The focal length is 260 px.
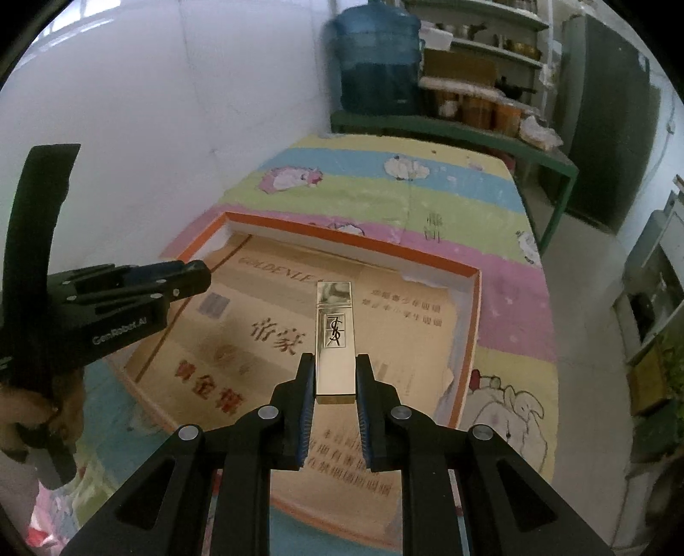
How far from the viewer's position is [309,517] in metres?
0.108

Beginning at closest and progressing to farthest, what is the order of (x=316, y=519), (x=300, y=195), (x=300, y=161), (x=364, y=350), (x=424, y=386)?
(x=316, y=519), (x=424, y=386), (x=364, y=350), (x=300, y=195), (x=300, y=161)

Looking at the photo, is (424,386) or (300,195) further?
(300,195)

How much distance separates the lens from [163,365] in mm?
204

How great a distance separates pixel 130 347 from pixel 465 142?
34.66 inches

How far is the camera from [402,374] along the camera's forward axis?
0.621 feet

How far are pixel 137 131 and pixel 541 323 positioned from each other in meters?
0.528

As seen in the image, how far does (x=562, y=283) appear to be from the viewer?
87.9 cm

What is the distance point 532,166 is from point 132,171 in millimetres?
2314

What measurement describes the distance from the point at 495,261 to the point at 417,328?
0.142m

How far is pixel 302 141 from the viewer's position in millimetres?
568

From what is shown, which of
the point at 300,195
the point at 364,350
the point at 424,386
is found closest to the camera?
the point at 424,386

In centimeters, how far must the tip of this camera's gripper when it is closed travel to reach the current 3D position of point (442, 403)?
9.7

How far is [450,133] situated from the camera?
613mm

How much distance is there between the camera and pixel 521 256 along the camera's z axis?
10.49 inches

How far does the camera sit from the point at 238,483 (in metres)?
0.045

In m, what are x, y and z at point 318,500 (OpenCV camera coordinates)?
(-0.012, 0.138, 0.135)

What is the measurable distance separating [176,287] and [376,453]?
0.521ft

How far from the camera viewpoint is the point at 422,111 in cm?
66.3

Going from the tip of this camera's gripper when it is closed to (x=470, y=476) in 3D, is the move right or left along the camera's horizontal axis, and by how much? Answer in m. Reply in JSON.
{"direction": "right", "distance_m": 0.034}

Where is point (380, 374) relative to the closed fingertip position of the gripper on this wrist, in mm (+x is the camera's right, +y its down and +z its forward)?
(31, 25, 62)

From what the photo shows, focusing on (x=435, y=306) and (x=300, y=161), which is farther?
(x=300, y=161)

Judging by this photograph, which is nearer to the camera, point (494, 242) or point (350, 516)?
point (350, 516)

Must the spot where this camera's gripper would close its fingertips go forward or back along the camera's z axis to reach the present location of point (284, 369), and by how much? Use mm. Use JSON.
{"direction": "forward", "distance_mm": 68}

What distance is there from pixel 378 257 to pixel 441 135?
62.5 centimetres

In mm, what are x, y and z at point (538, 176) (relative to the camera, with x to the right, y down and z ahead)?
(1585, -912, 1483)

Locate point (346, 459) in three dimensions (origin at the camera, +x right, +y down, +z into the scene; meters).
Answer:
(0.007, 0.114, 0.154)
